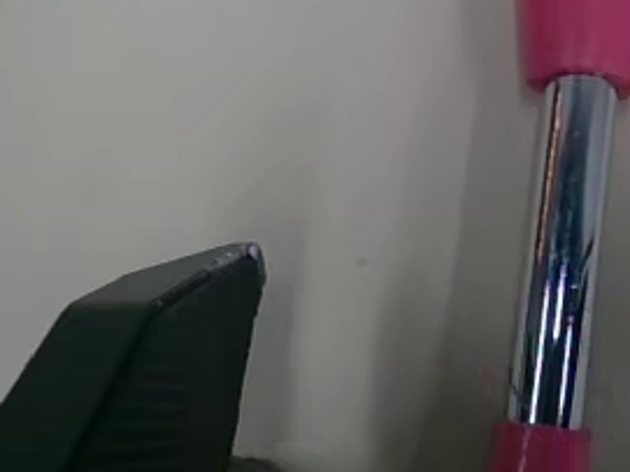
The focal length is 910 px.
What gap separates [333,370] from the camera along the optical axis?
11.9cm

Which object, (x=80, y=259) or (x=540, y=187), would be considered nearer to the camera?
(x=540, y=187)

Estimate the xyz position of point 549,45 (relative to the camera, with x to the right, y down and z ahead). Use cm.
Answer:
(2.9, -2.4, 11.1)

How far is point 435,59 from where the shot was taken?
128mm

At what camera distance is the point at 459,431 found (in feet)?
0.372

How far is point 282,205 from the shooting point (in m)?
0.126

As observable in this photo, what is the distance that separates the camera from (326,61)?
130 millimetres

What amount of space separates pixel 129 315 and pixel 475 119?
0.064m

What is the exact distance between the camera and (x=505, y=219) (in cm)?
11.9

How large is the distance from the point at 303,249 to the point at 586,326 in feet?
0.135

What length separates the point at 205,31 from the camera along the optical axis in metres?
0.135

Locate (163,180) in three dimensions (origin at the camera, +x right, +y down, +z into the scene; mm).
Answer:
(-20, -8, 130)

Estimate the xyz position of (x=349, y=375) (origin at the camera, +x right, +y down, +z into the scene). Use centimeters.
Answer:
(0.5, 1.8, 11.8)

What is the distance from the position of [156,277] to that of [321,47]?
0.055 metres

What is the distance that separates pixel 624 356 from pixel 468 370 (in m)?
0.020

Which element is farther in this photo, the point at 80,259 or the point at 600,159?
the point at 80,259

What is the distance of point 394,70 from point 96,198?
0.044 meters

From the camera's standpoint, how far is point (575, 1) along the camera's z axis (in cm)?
11.0

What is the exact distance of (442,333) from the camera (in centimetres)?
11.7
